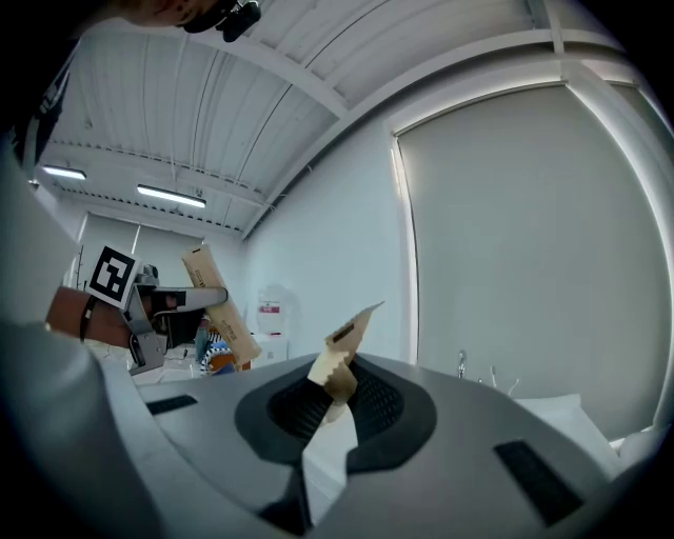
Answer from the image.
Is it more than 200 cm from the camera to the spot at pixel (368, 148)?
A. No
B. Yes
A
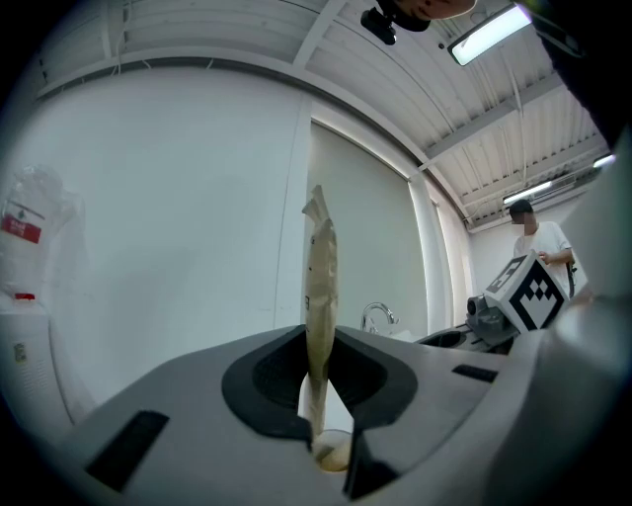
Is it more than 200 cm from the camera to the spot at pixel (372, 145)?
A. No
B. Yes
A
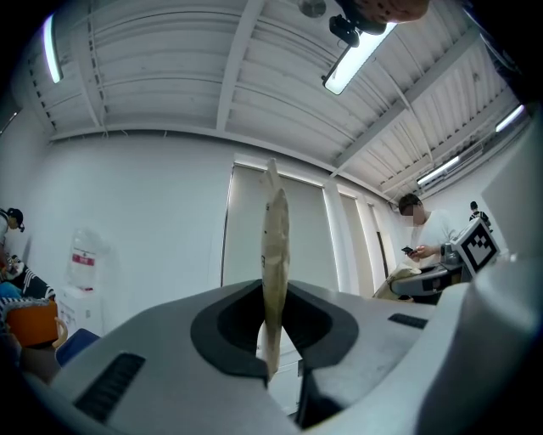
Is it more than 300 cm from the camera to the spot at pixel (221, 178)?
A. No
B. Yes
A
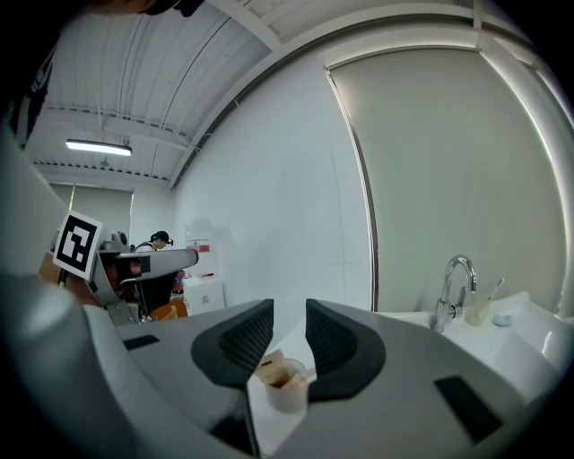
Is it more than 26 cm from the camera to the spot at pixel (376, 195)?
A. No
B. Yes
B
